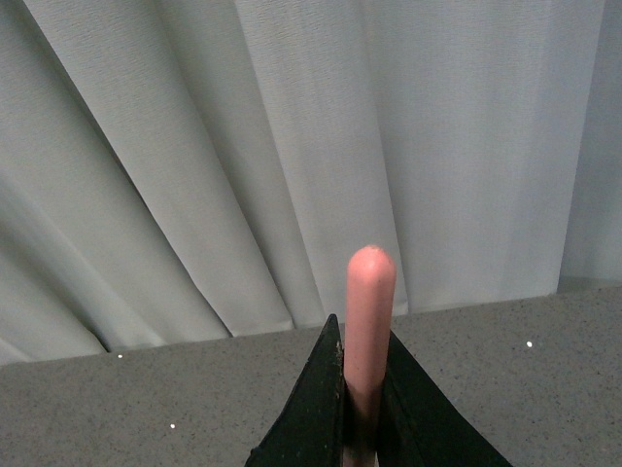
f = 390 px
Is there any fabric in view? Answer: Yes, there is.
what depth is the spot at pixel <152, 137> at
Answer in a sentence. Answer: The scene depth at the spot at pixel <152, 137> is 292 mm.
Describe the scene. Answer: A pale grey curtain hangs in folds across the back, above a dark grey speckled surface. At the bottom, a pink, round-tipped rod points up between dark, pointed pieces.
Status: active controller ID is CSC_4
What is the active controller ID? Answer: The active controller ID is CSC_4.
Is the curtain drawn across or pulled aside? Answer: The curtain is drawn across the background.
What's the camera depth reading for the spot at pixel <432, 394>? Answer in a sentence. Answer: From the lens, the spot at pixel <432, 394> is about 70 mm away.
Tell which is farther away: the point at <370, 311> or the spot at pixel <479, 323>. Answer in a sentence. Answer: Comparing the spot at pixel <479, 323> and the point at <370, 311>, the more distant object is the spot at pixel <479, 323>.
Depth-wise, how much farther is the spot at pixel <259, 341> than the spot at pixel <82, 150>? Answer in a sentence. Answer: The spot at pixel <259, 341> is more remote from the camera than the spot at pixel <82, 150> by 162 mm.
